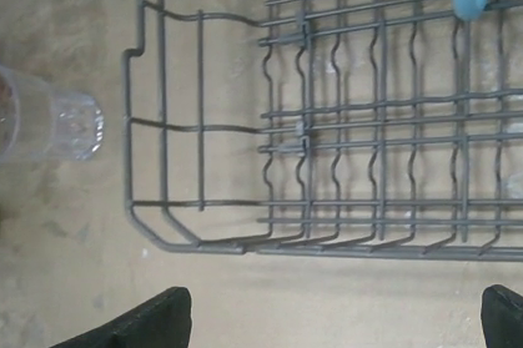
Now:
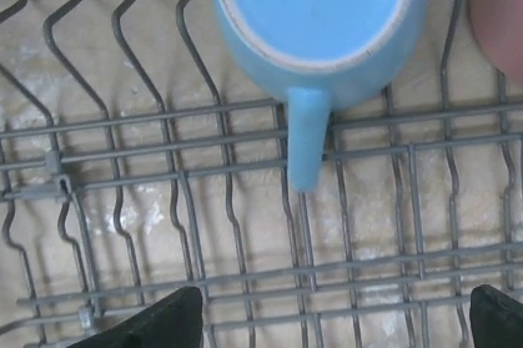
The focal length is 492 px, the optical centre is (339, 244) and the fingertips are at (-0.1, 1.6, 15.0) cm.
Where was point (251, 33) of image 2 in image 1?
out of view
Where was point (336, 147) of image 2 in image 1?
[500, 1]
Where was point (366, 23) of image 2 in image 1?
out of view
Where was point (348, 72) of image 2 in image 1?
out of view
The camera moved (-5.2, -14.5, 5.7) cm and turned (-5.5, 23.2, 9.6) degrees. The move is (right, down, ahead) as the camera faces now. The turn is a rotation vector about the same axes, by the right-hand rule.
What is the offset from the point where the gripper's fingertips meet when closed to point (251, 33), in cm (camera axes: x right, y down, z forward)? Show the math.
Match in image 1: out of view, so can't triangulate
Depth ≈ 14.2 cm
Right of the camera = (x - centre x) × depth / focal length = (251 - 339) × 14.2 / 492 = -2.5 cm
Down from the camera = (y - centre y) × depth / focal length = (33 - 244) × 14.2 / 492 = -6.1 cm
From the fingertips = (right, down, depth) - fingertips = (-2.5, -6.1, 14.2) - (-0.1, 1.6, 15.0) = (-2.4, -7.7, -0.8) cm
Between the fingers? no
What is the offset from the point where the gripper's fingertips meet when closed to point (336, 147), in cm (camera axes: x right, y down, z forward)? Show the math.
Match in image 1: (500, 1)
Lens distortion: small
Without the rotation = (500, 1) rotated by (5.5, -23.2, -9.6) degrees = (252, -60)
Parallax in y = -60 - 147 = -207 px
Pixels from centre = -60 - 244 = -304 px
Depth = (focal length × move down - pixels from centre × move ahead) / parallax = (492 × (-14.5) - (-304) × 5.7) / (-207) = (-7134 - (-1732.8)) / (-207) = -5401.2 / (-207) = 26.1 cm
Right of the camera = (x - centre x) × depth / focal length = (336 - 339) × 26.1 / 492 = -0.2 cm
Down from the camera = (y - centre y) × depth / focal length = (147 - 244) × 26.1 / 492 = -5.1 cm
From the fingertips = (right, down, depth) - fingertips = (-0.2, -5.1, 26.1) - (-0.1, 1.6, 15.0) = (-0.1, -6.7, 11.1) cm
Between the fingers? no
